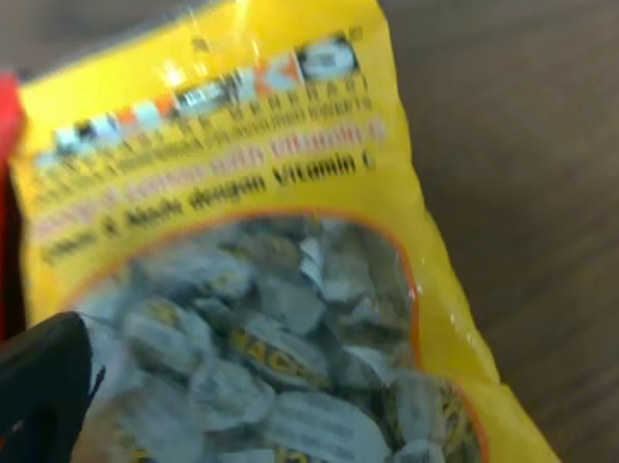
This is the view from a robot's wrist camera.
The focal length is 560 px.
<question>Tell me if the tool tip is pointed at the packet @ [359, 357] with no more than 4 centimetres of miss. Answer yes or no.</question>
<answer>Yes.</answer>
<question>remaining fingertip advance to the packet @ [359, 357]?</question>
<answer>About 16 millimetres.</answer>
